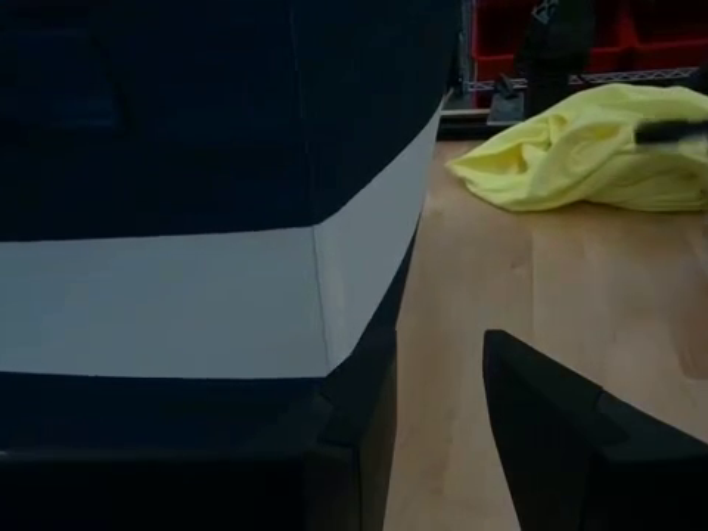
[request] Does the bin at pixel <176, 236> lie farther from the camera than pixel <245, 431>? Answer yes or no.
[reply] No.
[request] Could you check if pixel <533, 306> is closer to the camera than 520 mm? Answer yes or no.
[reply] Yes.
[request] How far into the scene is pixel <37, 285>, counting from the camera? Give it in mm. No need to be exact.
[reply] 179 mm.
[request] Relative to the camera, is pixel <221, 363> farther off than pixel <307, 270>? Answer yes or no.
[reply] Yes.
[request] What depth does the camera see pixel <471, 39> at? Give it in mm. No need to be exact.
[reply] 1992 mm.
